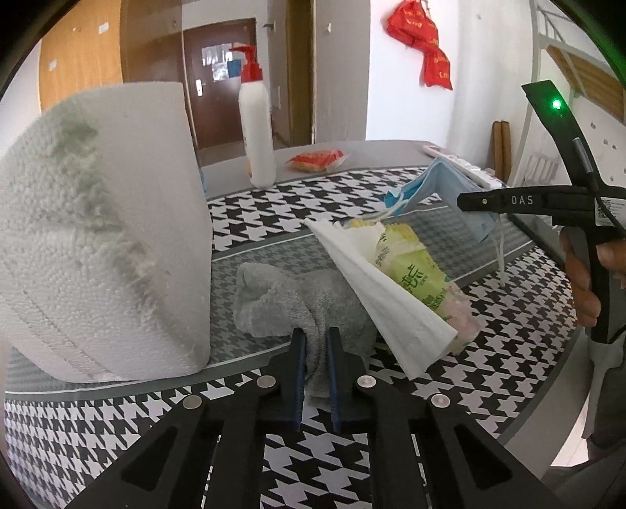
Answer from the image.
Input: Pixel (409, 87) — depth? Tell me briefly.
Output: Along the camera's viewing axis, pixel (409, 87) is 1034 mm out.
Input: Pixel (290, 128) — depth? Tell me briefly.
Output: Along the camera's viewing axis, pixel (290, 128) is 2395 mm out.
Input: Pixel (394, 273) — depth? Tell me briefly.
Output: Along the camera's viewing axis, pixel (394, 273) is 126 mm out.
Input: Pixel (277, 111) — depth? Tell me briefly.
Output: Along the camera's viewing axis, pixel (277, 111) is 2712 mm out.
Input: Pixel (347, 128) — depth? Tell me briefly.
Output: Along the camera's viewing axis, pixel (347, 128) is 1369 mm out.
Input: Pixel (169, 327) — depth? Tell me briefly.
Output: Along the camera's viewing axis, pixel (169, 327) is 97 mm out.
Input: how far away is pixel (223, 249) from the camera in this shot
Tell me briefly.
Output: Along the camera's viewing axis, pixel (223, 249) is 223 mm out.
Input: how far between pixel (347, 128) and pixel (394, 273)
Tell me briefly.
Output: The 3D distance between pixel (347, 128) and pixel (394, 273) comes to 1569 mm.
